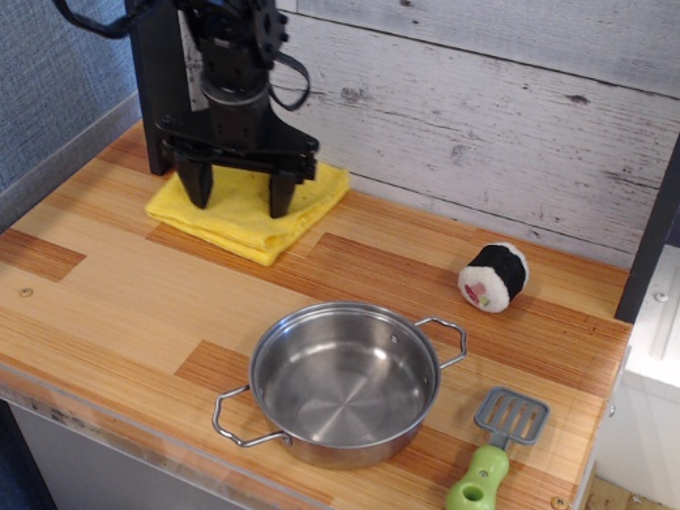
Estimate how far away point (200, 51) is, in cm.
45.1
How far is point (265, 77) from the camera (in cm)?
46.1
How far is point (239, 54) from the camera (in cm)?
43.1
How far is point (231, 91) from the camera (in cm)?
45.4
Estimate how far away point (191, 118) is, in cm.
50.6
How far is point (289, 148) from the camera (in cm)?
49.3
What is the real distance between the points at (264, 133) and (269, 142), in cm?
0.8
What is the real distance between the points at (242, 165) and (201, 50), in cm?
8.4
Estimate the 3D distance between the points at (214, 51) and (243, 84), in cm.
2.4
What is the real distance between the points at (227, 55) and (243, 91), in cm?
2.5
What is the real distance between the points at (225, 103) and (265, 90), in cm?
2.5
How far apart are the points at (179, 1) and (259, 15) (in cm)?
6.6
